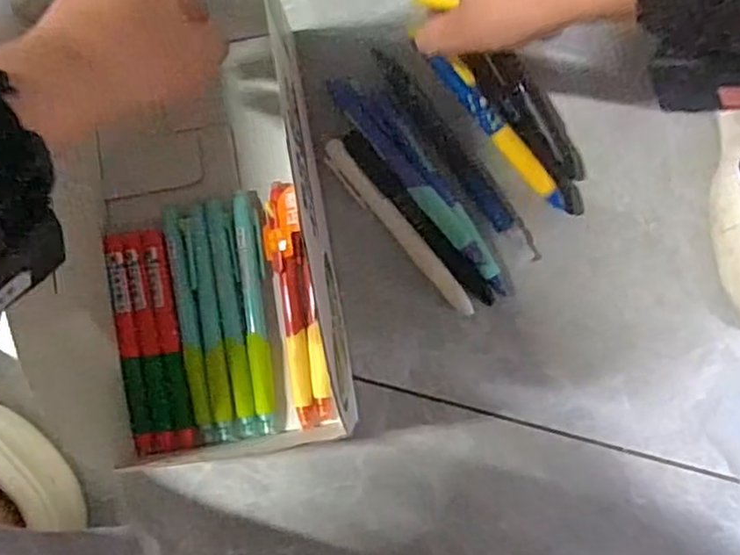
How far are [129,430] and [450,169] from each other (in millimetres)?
244

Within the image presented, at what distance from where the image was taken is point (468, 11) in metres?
0.313

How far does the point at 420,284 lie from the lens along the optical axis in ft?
1.338

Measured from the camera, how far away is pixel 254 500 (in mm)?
407

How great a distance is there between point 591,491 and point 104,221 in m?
0.323

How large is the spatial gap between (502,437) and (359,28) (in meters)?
0.257

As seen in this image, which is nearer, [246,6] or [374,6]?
[246,6]

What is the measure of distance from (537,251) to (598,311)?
48 mm

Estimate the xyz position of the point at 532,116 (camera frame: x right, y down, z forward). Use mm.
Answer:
(94, -93, 408)

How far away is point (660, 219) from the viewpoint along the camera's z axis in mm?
411

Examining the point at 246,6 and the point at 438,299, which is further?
the point at 438,299

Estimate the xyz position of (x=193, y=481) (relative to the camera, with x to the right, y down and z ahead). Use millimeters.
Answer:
(-106, 123, 409)

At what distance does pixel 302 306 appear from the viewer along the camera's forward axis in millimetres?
405

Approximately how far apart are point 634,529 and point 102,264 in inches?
13.39

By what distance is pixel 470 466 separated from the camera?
0.404 metres

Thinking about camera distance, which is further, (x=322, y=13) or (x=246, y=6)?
(x=322, y=13)

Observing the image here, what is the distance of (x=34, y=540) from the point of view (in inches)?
8.99

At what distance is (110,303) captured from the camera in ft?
1.323

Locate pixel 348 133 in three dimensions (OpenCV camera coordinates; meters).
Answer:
(-0.013, -0.086, 0.411)

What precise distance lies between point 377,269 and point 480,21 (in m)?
0.154

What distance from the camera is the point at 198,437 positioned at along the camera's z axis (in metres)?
0.396
